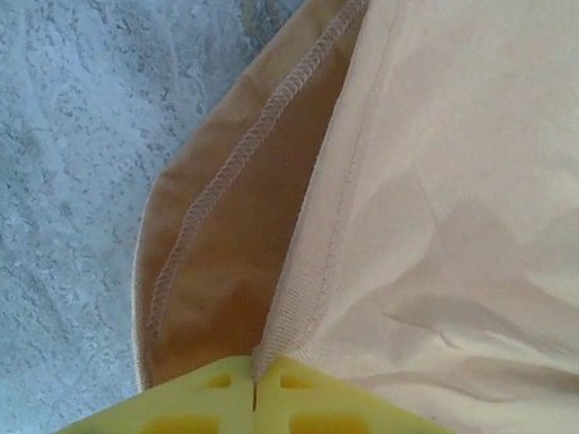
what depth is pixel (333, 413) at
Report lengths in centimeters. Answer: 7 cm or so.
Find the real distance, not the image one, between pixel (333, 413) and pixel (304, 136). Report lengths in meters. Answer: 0.10 m or so.
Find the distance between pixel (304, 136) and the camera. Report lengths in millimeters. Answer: I'd say 160 mm.
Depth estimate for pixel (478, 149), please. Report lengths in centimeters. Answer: Approximately 21 cm.
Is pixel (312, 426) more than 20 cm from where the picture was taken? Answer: No.
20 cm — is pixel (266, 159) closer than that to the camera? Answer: Yes.
